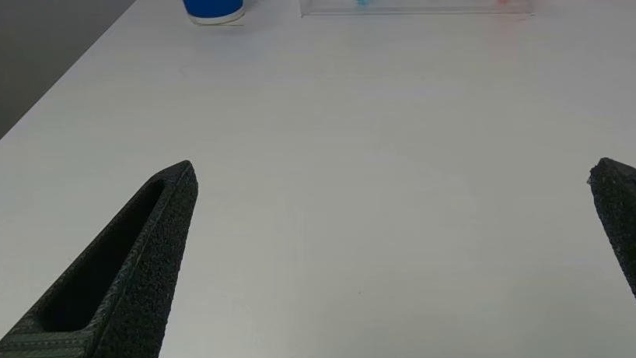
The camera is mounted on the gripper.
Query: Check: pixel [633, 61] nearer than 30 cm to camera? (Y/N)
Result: N
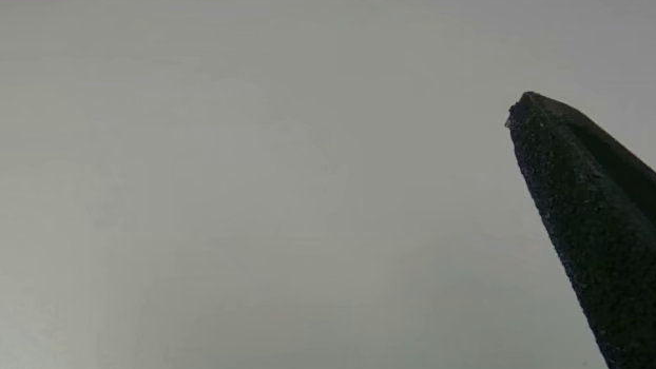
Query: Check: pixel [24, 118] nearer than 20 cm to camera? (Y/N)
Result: N
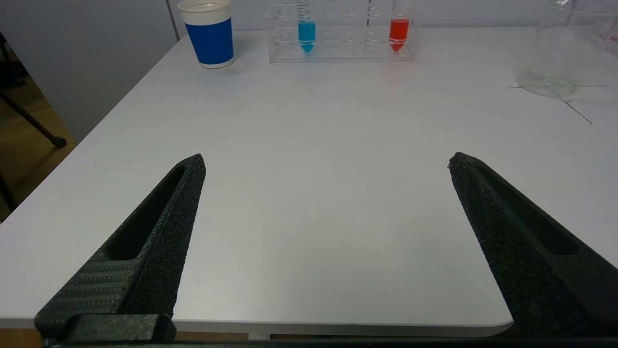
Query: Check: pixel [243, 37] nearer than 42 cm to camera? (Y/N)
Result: N
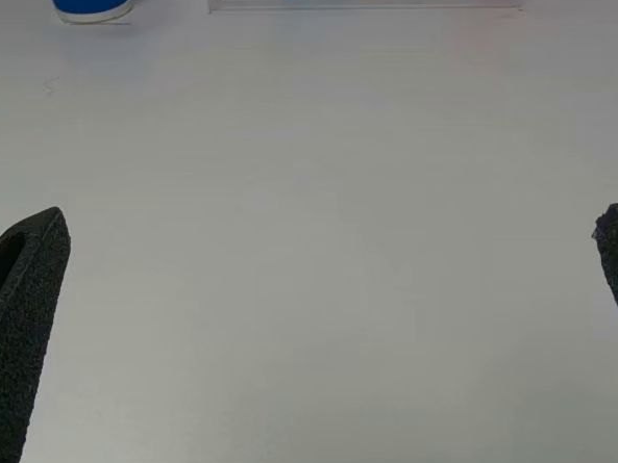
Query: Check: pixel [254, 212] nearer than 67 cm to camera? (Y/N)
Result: Y
